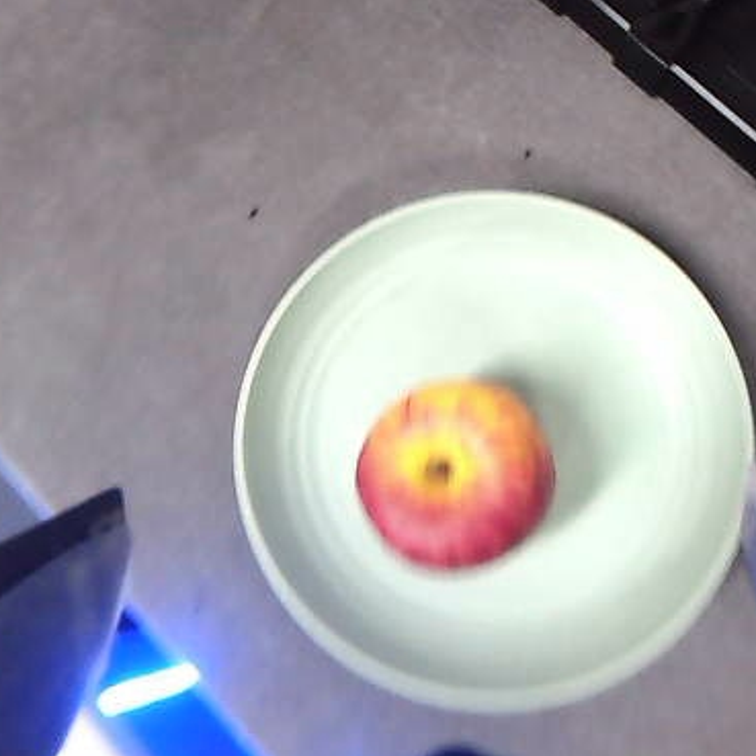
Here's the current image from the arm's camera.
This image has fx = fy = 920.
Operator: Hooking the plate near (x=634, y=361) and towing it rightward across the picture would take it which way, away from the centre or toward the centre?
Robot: away from the centre
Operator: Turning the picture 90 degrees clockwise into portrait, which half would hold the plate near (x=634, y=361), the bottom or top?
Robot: bottom
